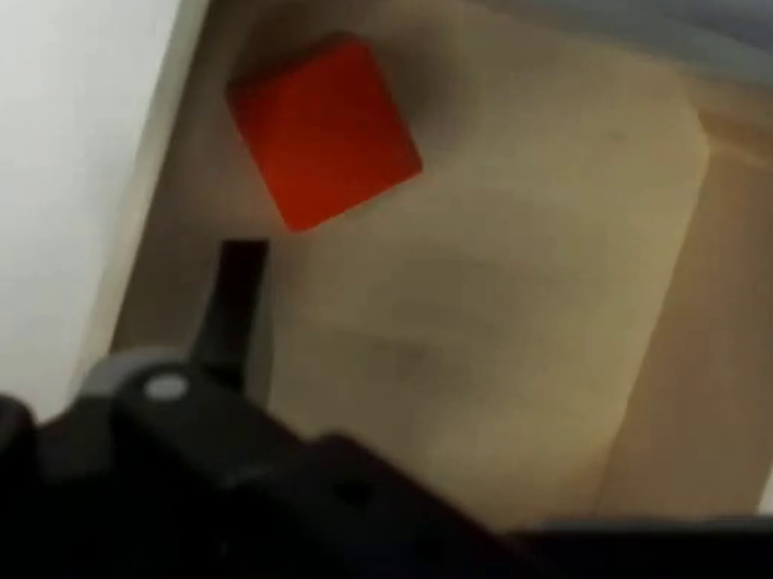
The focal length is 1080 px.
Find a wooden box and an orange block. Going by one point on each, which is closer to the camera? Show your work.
Wooden box: at (557, 324), depth ≈ 25.7 cm
Orange block: at (315, 111), depth ≈ 21.3 cm
Compare the depths: 21.3 < 25.7
Answer: orange block
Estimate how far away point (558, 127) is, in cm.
24.8
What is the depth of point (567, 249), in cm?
25.4
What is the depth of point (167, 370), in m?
0.118
